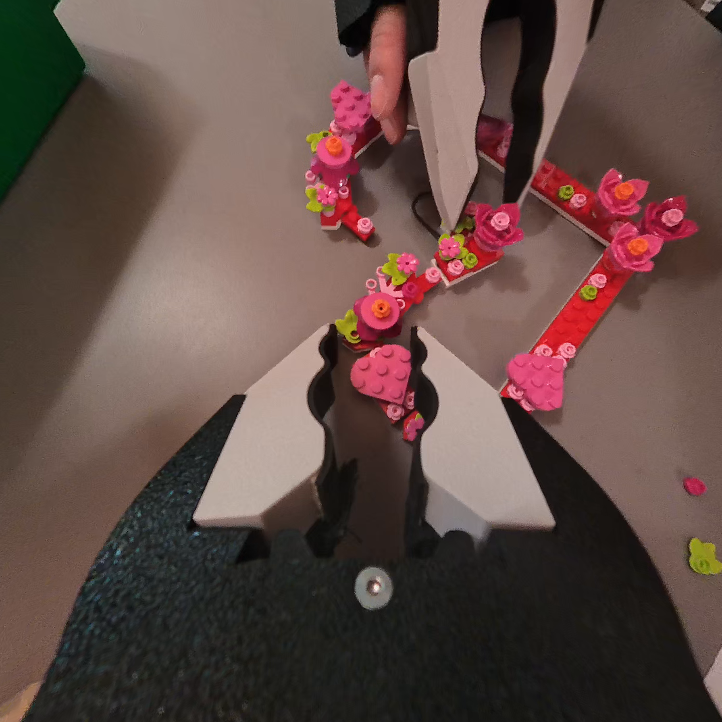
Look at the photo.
<question>What distance is there between the surface at <252, 200> and the grey desk at <151, 268>? Reply in plain English.</question>
<answer>My estimate is 61 mm.</answer>
<question>Let me know the depth of the grey desk at <151, 268>. Reply in plain English.</question>
<answer>Close to 165 mm.</answer>
<question>What distance separates the surface at <687, 34> from the camera? Reply in plain English.</question>
<answer>Roughly 206 mm.</answer>
